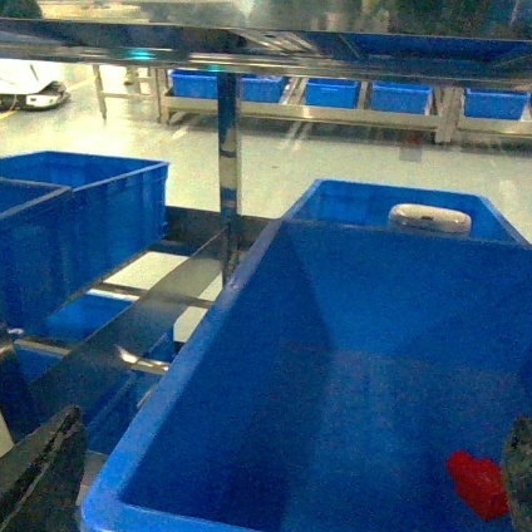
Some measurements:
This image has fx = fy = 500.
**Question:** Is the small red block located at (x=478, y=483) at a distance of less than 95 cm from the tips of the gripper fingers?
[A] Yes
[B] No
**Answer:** A

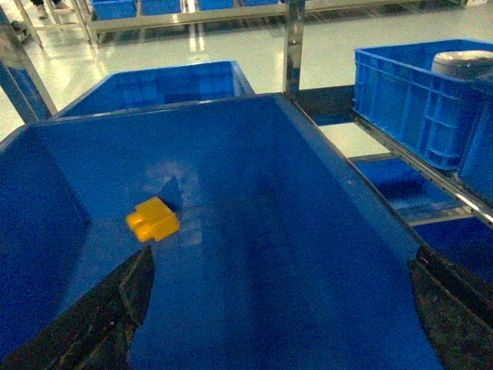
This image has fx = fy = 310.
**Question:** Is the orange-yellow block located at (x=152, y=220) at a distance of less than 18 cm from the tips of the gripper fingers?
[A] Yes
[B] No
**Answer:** B

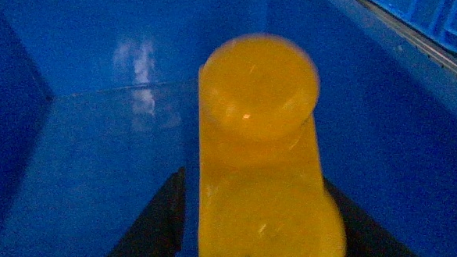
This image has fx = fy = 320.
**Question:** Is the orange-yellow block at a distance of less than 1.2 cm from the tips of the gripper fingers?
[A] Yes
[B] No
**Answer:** B

